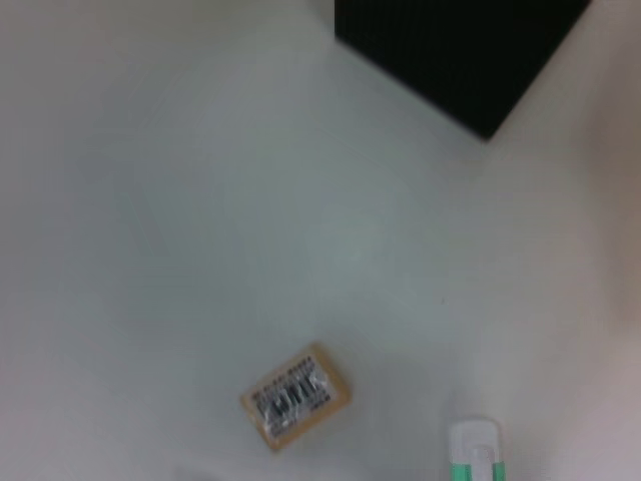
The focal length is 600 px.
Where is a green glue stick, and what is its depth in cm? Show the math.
Position in the image: (473, 453)
Edges: (449, 448), (500, 448)
Size in pixels = 500 - 449 = 51 px
Physical size: about 1.7 cm
Depth = focal length * physical size / size in pixels = 600 * 1.7 / 51 = 20.0 cm
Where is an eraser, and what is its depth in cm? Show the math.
Position in the image: (295, 393)
Edges: (254, 424), (337, 369)
Size in pixels = sqrt((337 - 254)^2 + (424 - 369)^2) = 100 px
Physical size: about 3.3 cm
Depth = focal length * physical size / size in pixels = 600 * 3.3 / 100 = 19.8 cm
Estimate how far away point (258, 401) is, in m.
0.204
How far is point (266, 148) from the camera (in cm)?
22.6
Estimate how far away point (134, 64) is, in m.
0.231
